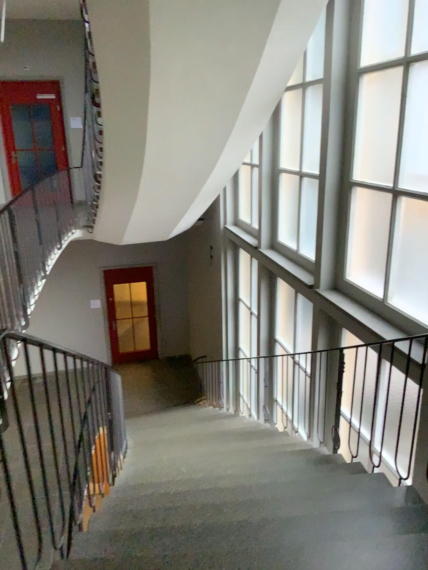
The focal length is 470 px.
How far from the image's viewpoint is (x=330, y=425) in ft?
11.7

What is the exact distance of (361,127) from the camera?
12.6 feet

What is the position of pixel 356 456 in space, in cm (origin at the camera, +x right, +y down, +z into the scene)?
(91, 113, 301)

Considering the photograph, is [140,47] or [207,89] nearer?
[140,47]

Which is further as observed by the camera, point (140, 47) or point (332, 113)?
point (332, 113)

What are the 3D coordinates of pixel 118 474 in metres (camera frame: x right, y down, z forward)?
(-0.65, 1.35, 3.27)

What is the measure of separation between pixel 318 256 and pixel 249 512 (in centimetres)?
247

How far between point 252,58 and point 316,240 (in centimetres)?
161

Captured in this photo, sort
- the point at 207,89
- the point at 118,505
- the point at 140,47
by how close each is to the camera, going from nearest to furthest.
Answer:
the point at 118,505
the point at 140,47
the point at 207,89

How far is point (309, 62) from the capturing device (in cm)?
376

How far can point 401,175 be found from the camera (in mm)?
3162

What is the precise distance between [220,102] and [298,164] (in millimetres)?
904

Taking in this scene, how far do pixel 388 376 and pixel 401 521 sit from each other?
32.1 inches

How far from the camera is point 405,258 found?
10.6ft

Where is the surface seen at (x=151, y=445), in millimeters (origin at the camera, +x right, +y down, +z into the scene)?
(-565, 1534, 4363)

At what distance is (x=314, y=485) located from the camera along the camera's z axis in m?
2.65

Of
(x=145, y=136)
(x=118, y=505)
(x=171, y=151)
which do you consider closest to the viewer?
(x=118, y=505)

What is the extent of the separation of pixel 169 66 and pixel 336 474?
291 centimetres

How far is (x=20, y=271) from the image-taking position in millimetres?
3775

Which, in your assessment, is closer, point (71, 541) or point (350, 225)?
point (71, 541)

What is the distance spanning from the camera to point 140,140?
13.8ft

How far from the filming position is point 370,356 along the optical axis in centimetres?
285

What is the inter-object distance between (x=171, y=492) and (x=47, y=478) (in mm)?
967
